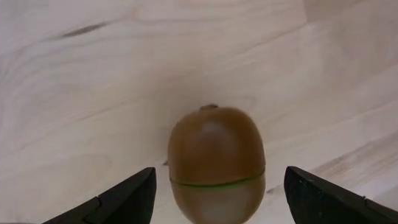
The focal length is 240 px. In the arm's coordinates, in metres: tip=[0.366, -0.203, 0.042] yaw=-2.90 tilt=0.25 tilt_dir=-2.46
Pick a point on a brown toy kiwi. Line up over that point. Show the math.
Brown toy kiwi: at (216, 173)
Going straight down, the gripper lands at: (214, 176)
Offset right in the picture: about 0.000 m
Offset up in the picture: about 0.002 m
Picture right, in the arm's axes = (cos(yaw), sin(yaw)) = (cos(-2.90), sin(-2.90)) = (-0.971, -0.239)
Picture up, in the arm's axes = (-sin(yaw), cos(yaw)) = (0.239, -0.971)
Move = offset right * picture right + offset up * picture up = 0.000 * (-0.971, -0.239) + 0.002 * (0.239, -0.971) = (0.000, -0.002) m
New position = tip + move = (0.366, -0.203) + (0.000, -0.002) = (0.366, -0.205) m
Length of the move = sqrt(0.000^2 + (-0.002)^2) = 0.002 m
Already lined up (within 0.02 m)? 0.002 < 0.02, so yes
